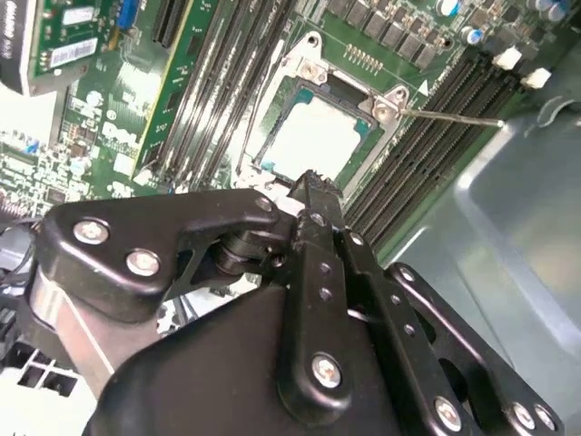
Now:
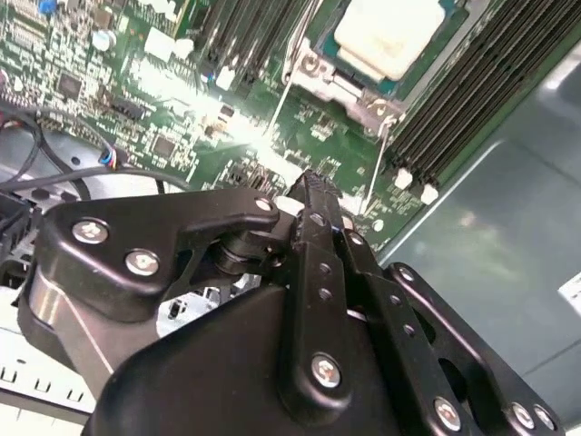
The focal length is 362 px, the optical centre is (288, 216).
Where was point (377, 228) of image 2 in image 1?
hidden
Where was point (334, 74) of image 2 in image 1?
[273, 182]
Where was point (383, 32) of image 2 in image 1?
[310, 151]
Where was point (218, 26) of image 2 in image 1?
[172, 150]
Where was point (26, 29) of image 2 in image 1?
[18, 159]
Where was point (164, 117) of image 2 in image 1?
hidden
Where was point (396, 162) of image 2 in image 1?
hidden
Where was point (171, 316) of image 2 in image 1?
hidden
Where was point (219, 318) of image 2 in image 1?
on the gripper
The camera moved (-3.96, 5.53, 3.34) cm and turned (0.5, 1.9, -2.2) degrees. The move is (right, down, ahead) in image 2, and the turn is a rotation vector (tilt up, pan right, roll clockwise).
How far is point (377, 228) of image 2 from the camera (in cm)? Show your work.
Same point in image 1: hidden, so can't triangulate
Depth by eye ≈ 24.7 cm
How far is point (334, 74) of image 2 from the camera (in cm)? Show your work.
Same point in image 1: (273, 182)
Lens distortion: small
Without the rotation = (273, 182) rotated by (-0.5, -1.9, 2.2) degrees = (262, 184)
Shift in y = 184 - 74 = 110 px
Pixels from centre = 184 - 216 = -32 px
Depth = (focal length · move down - pixels from centre · move ahead) / shift = (362 · 5.53 - (-32) · 3.34) / 110 = (2001.86 - (-106.88)) / 110 = 2108.74 / 110 = 19.2 cm
